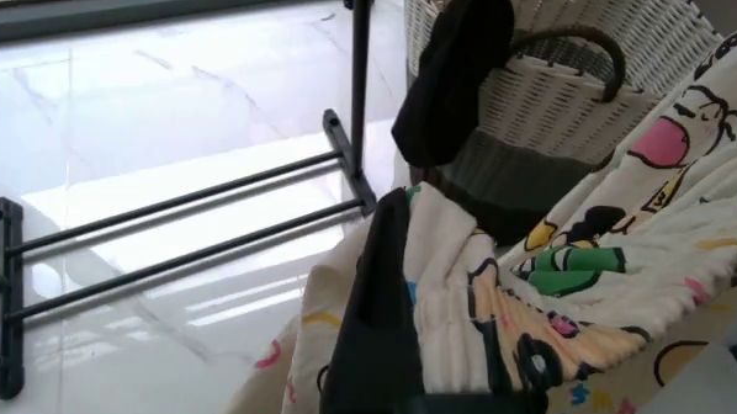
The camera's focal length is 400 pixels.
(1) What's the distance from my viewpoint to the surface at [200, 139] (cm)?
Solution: The surface at [200, 139] sits about 97.8 cm away.
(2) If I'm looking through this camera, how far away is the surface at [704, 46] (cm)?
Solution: It's 61.5 cm away.
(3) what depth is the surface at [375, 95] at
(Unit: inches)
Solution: The surface at [375, 95] sits about 43.3 in away.
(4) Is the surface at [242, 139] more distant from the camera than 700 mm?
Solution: yes
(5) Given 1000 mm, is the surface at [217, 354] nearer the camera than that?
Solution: yes
